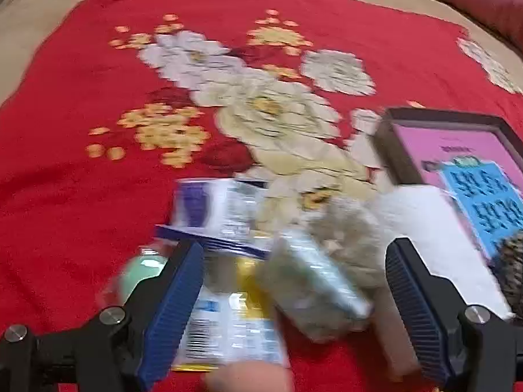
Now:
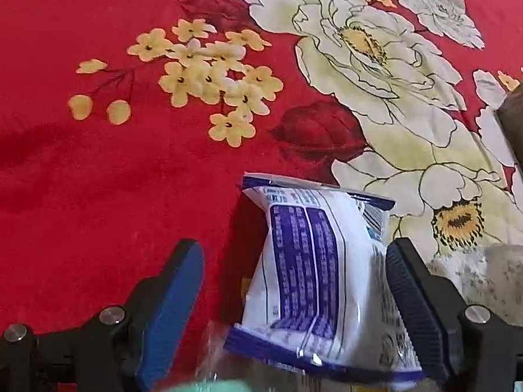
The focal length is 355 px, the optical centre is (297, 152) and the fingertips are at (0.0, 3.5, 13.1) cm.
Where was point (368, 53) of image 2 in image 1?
[268, 111]
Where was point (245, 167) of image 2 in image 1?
[184, 176]
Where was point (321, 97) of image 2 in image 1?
[231, 139]
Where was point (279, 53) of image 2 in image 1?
[208, 118]
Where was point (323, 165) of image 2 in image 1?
[229, 174]
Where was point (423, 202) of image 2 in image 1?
[292, 190]
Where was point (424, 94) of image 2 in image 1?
[305, 130]
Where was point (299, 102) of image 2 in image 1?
[218, 143]
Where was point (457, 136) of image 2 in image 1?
[327, 152]
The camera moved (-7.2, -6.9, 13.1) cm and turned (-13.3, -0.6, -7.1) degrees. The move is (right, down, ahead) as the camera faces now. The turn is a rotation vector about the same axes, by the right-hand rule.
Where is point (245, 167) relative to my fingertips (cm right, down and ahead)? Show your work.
Same point in image 1: (184, 176)
Lens distortion: small
Corrected for the turn = (184, 176) rotated by (13.3, 0.6, 7.1) degrees = (189, 79)
Disparity in y = 79 − 167 = -88 px
Pixels from centre = 79 − 152 = -73 px
Depth = (focal length × move down − pixels from centre × move ahead) ÷ disparity = (355 × (-6.9) − (-73) × 13.1) ÷ (-88) = (-2449.5 − (-956.3)) ÷ (-88) = -1493.2 ÷ (-88) = 17.0 cm
Right of the camera = (x − centre x) × depth ÷ focal length = (245 − 297) × 17.0 ÷ 355 = -2.5 cm
Down from the camera = (y − centre y) × depth ÷ focal length = (167 − 152) × 17.0 ÷ 355 = 0.7 cm
Offset = (right, down, depth) − fingertips = (-2.5, 0.7, 17.0) − (0.0, 3.5, 13.1) = (-2.5, -2.8, 3.9) cm
Would the fingertips close on that exact spot? no
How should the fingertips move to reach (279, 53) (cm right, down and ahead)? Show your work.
Same point in image 1: (208, 118)
Lens distortion: too large to triangulate
Estimated depth ≈ 22.3 cm
Right of the camera ≈ -1.2 cm
Down from the camera ≈ -6.4 cm
Offset = (right, down, depth) − fingertips = (-1.2, -6.4, 22.3) − (0.0, 3.5, 13.1) = (-1.2, -9.9, 9.2) cm
Would the fingertips close on that exact spot? no
